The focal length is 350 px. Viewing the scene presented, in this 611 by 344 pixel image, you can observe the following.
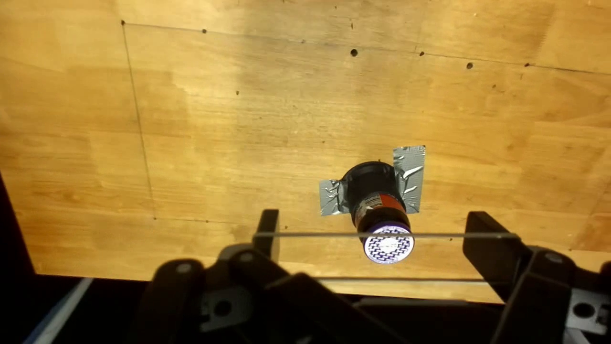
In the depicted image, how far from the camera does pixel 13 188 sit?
1.871 feet

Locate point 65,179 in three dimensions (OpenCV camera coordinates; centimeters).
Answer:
(-38.6, 0.8, 56.0)

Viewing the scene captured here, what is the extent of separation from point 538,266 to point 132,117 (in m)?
0.528

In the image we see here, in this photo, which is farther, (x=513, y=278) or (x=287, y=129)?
(x=287, y=129)

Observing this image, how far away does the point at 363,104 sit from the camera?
50.1 centimetres

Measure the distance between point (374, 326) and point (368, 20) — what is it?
17.35 inches

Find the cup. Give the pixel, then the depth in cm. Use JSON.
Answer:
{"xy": [377, 203], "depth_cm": 47.1}

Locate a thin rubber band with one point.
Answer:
[315, 235]

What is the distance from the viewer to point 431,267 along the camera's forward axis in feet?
2.135

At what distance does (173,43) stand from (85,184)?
282 mm

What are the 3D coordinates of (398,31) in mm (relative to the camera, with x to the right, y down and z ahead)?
(119, -185, 454)

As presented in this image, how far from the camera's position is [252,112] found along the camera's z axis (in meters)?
0.505

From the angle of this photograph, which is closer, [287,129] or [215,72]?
[215,72]

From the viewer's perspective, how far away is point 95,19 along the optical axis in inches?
17.55

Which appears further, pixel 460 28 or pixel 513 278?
pixel 460 28

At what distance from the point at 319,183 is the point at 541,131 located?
0.341 m

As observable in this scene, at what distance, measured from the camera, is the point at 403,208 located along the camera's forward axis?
0.478m

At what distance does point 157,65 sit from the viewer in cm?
47.3

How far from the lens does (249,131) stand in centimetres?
51.7
